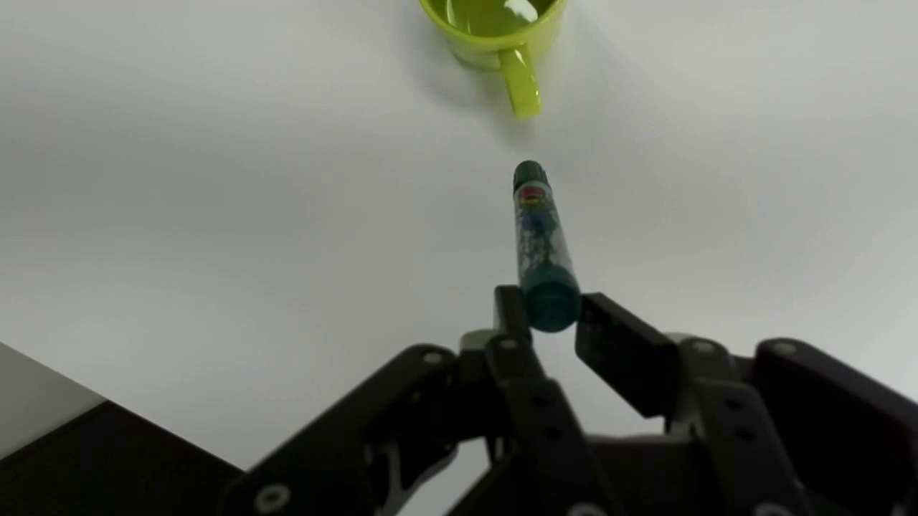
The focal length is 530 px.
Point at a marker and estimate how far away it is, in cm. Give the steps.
Location: (541, 233)
Edges: (517, 253), (565, 240)
Span in the image = √((565 − 517)² + (253 − 240)²) = 50 px
True span ≈ 1.8 cm
Distance = focal length × true span ÷ span in the image = 530 × 1.8 ÷ 50 = 19.1 cm
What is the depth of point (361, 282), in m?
0.40
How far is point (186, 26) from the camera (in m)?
0.38
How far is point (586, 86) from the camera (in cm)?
35.9
